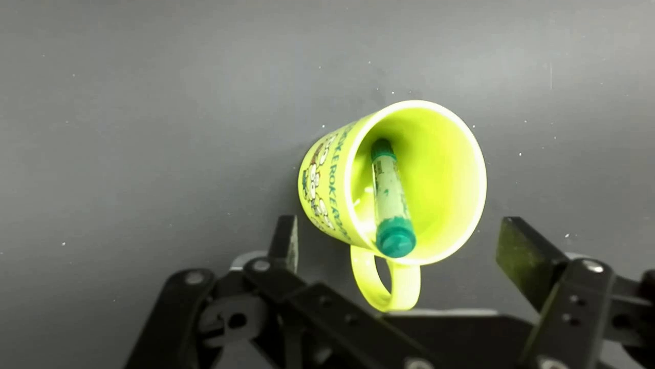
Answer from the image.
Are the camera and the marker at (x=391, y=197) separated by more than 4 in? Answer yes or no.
yes

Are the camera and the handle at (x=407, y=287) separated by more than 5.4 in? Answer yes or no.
yes

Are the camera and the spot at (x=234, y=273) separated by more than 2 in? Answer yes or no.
yes

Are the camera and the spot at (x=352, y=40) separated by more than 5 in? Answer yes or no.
yes

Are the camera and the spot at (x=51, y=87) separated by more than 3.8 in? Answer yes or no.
yes

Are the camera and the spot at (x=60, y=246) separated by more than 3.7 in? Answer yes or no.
yes

